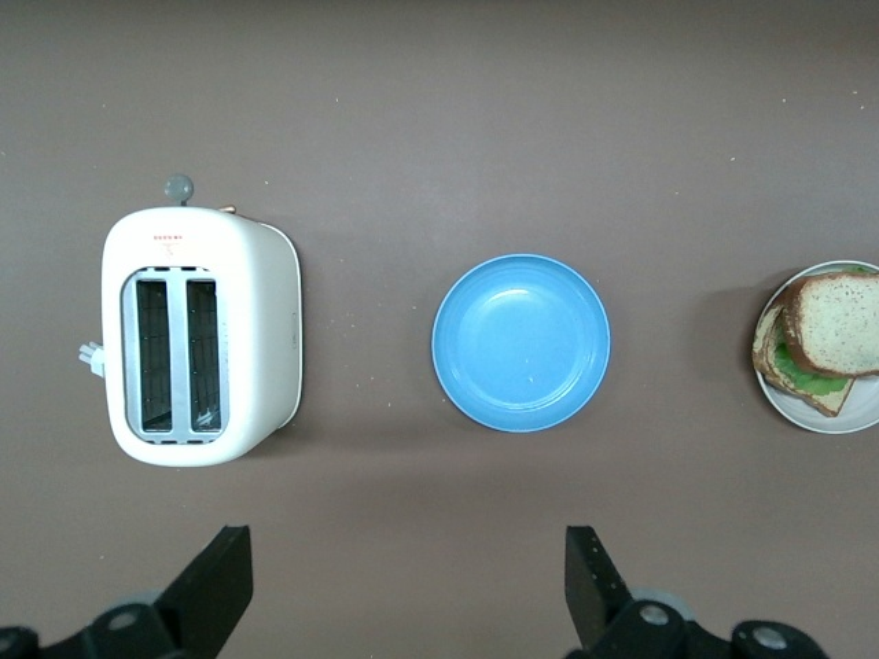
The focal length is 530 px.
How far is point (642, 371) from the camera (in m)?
0.622
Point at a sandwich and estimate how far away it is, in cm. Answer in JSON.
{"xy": [816, 337], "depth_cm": 53.9}
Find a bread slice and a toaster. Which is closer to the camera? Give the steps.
Bread slice: pixel (831, 309), depth: about 54.0 cm
Toaster: pixel (197, 360), depth: about 46.6 cm
Compare the depths: 46.6 < 54.0
Closer: toaster
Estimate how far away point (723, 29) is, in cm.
59.2
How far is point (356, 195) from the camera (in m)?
0.597
